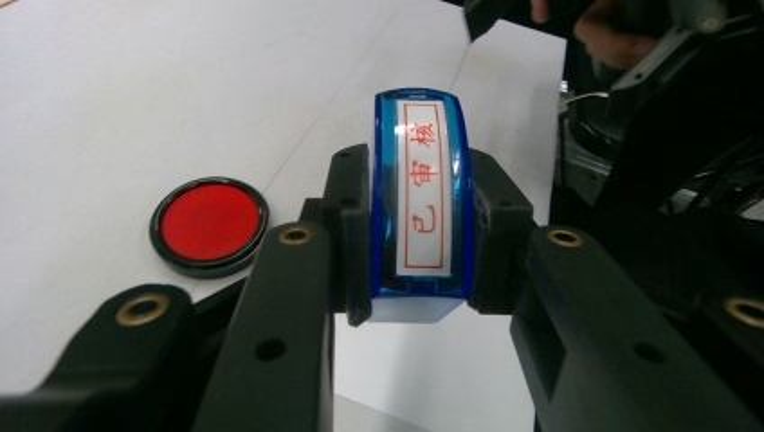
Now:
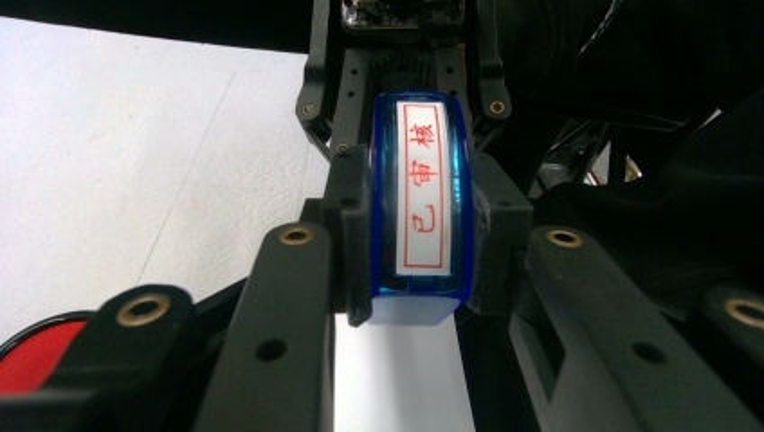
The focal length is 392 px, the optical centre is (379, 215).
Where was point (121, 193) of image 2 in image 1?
[280, 96]
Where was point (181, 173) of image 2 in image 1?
[330, 92]
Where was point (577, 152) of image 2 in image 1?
[732, 187]
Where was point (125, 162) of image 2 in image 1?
[287, 71]
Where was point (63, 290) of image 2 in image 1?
[224, 161]
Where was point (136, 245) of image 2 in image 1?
[283, 142]
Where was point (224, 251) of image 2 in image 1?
hidden
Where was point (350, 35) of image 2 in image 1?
out of view
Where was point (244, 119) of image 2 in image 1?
[395, 58]
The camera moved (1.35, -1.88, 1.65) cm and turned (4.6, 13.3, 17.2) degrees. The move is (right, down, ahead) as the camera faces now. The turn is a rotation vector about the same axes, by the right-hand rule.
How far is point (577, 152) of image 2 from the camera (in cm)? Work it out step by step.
In image 1: (732, 187)
Lens distortion: small
With the camera's turn undone = (732, 187) rotated by (-4.6, -13.3, -17.2) degrees = (577, 145)
Shift in y = 145 - 152 = -7 px, too small to triangulate
Estimated depth: about 97.1 cm
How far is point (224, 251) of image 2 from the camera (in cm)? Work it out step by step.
In image 1: hidden, so can't triangulate
Estimated depth: about 26.9 cm
